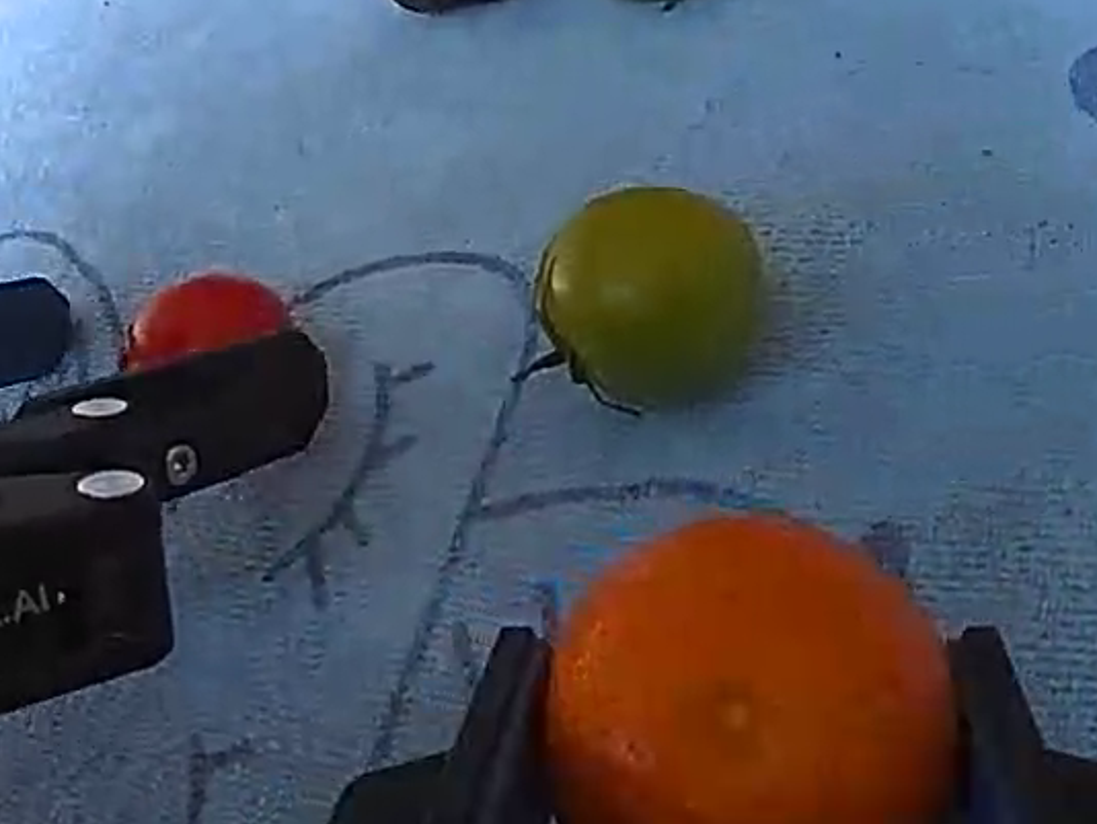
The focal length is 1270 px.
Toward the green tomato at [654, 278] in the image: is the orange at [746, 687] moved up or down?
Up.
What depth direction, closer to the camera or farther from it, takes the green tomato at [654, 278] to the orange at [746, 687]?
Closer.
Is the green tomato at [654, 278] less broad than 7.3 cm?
Yes.
